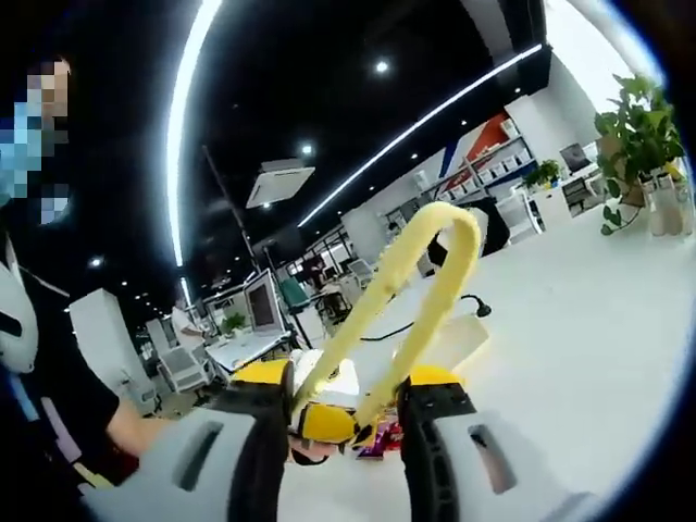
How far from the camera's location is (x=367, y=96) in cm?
250.8

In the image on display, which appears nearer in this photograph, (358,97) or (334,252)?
(358,97)

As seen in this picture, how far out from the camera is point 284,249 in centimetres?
209.8

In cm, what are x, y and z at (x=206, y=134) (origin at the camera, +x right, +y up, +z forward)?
(-157.5, 141.7, 195.3)

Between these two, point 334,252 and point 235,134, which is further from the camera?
point 334,252

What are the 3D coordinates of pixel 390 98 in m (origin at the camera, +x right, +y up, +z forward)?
(0.664, 2.337, 2.677)

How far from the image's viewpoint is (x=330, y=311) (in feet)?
15.879

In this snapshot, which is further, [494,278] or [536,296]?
[494,278]

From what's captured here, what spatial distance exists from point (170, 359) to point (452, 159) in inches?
243.65

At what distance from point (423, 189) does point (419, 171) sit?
23.01 inches

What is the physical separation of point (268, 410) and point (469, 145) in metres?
5.432

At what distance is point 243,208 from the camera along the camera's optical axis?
12.420ft

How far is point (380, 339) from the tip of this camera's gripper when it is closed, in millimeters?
564

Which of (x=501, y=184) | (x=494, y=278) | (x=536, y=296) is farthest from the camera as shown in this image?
(x=501, y=184)

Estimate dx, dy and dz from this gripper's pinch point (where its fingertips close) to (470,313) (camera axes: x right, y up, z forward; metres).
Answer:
(0.303, -0.082, 0.375)

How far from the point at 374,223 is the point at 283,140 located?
335.4 centimetres

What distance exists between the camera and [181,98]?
1.083 metres

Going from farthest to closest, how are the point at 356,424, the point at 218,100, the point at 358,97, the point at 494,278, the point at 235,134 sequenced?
the point at 358,97
the point at 235,134
the point at 218,100
the point at 494,278
the point at 356,424

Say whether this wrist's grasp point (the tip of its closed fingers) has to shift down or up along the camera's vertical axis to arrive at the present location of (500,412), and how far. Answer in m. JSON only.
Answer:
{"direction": "down", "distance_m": 0.131}

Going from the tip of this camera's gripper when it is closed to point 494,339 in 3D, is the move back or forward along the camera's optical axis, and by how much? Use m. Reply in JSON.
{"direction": "forward", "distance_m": 0.211}

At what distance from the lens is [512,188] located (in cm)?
209.4

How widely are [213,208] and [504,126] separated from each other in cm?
561.3

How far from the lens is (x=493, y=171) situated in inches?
143.18

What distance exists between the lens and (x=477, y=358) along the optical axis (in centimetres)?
31.9

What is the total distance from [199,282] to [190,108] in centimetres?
434.2

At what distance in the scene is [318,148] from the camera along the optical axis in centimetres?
328.6

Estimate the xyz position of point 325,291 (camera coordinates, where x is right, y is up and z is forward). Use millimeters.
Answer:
(-401, -671, 4660)
